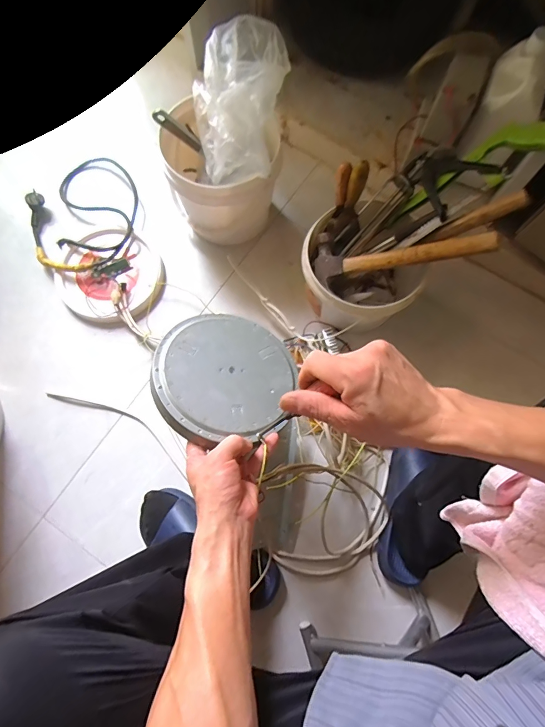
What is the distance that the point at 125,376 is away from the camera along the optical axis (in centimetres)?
79.9

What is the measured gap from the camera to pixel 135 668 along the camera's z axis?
0.325m

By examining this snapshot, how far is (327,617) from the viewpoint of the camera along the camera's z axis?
69.4cm

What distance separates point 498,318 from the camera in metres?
0.855

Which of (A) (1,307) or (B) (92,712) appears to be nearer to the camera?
(B) (92,712)

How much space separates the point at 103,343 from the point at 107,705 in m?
0.647

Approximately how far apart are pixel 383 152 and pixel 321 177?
5.67 inches

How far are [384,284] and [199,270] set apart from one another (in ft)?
1.336

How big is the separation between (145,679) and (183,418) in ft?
0.784

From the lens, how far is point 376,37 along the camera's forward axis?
40.69 inches

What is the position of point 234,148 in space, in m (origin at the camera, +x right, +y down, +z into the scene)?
(-0.062, -0.354, 0.647)

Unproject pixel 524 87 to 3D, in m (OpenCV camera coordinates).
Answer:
(0.415, -0.453, 0.646)

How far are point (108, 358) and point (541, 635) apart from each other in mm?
781

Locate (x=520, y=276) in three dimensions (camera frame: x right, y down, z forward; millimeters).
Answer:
(537, -187, 851)

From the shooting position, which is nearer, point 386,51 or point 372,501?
point 372,501

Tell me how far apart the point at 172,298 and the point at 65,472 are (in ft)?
1.336

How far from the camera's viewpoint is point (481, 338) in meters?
0.850

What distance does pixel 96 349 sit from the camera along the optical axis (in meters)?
0.819

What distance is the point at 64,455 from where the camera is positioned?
2.508ft

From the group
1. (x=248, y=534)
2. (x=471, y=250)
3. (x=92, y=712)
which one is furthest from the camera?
(x=471, y=250)

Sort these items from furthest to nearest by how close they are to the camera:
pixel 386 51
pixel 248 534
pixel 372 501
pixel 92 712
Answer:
pixel 386 51 → pixel 372 501 → pixel 248 534 → pixel 92 712

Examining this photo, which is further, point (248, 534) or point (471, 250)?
point (471, 250)

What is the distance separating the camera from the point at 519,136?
1.992 ft
